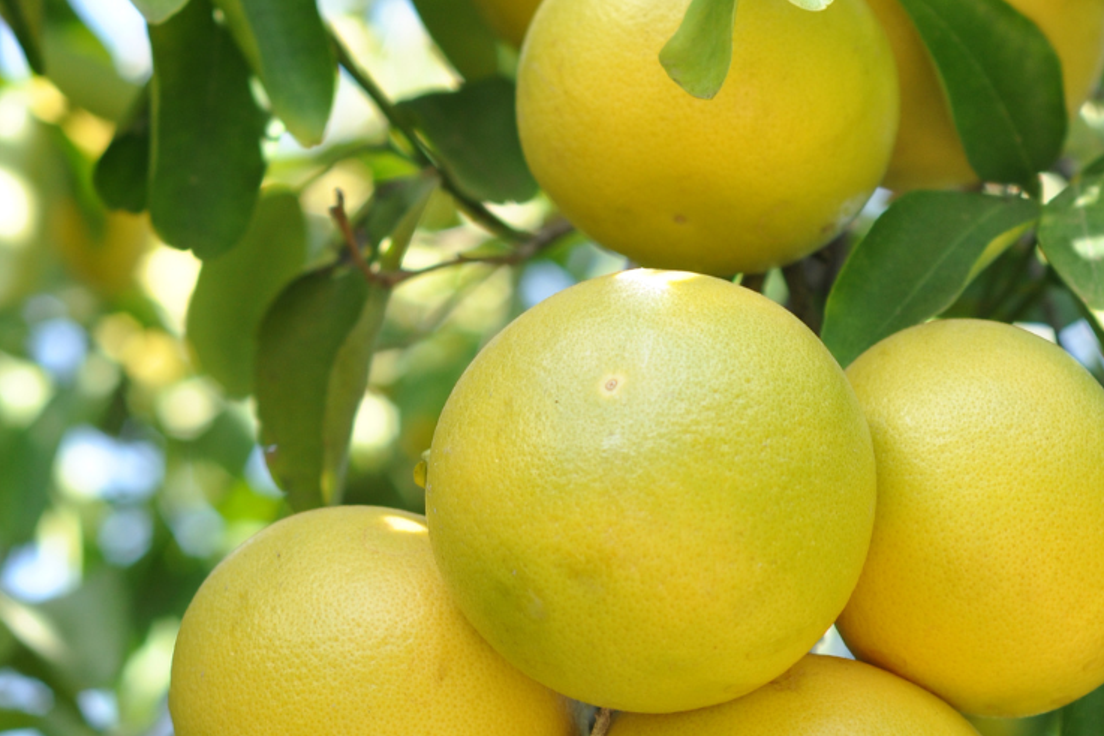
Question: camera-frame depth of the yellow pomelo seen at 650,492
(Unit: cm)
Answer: 56.4 centimetres.

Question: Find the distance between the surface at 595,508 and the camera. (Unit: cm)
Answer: 56.6 centimetres.

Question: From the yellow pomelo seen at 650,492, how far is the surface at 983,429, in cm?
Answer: 10.7 centimetres.

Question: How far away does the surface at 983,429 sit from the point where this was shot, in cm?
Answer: 61.9 centimetres.

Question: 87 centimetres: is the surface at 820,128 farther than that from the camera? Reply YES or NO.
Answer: NO.

